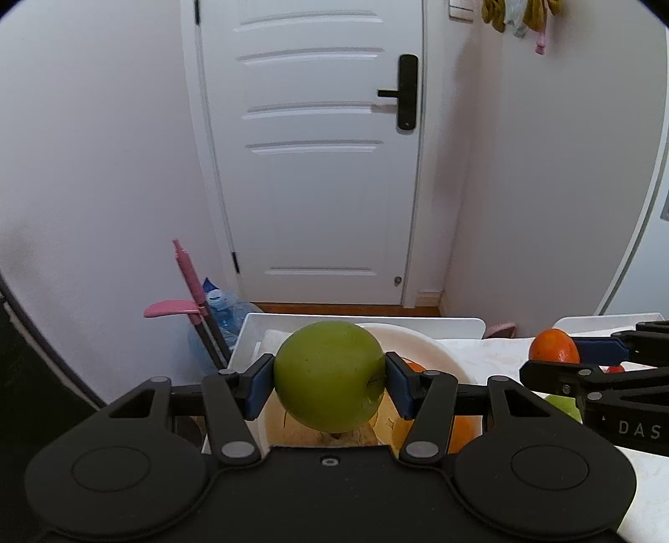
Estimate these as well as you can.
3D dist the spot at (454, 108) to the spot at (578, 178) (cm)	62.4
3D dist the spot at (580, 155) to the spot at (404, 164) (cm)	70.8
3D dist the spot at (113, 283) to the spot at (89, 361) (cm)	20.8
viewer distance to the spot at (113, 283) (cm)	64.9
